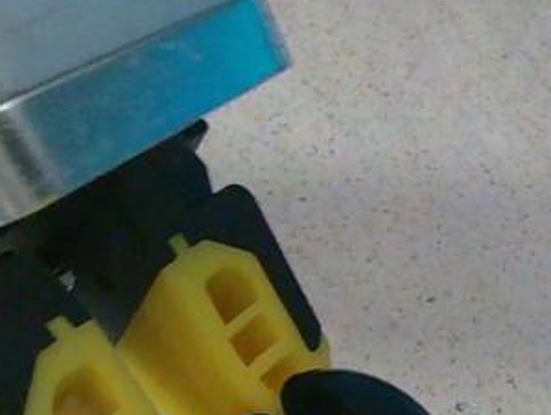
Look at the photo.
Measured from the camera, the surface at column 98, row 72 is 2.9 in away.
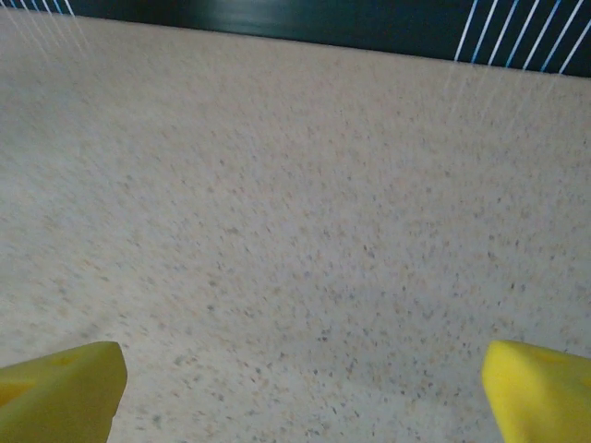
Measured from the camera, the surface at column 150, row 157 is 12.5 in away.
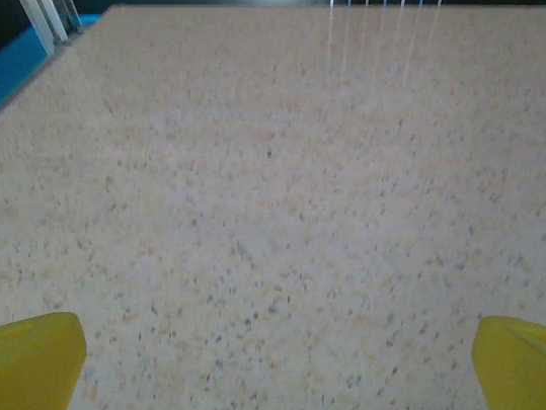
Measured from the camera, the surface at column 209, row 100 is 12.0 in away.
